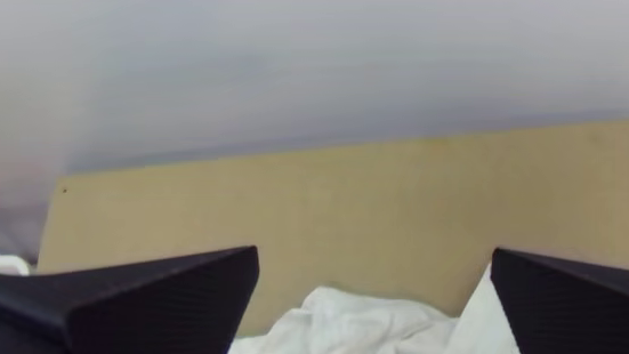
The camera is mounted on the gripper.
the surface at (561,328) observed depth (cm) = 6.6
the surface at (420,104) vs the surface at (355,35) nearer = surface at (355,35)
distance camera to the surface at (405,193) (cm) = 51.6
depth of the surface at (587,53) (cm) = 55.3
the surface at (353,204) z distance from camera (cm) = 50.8
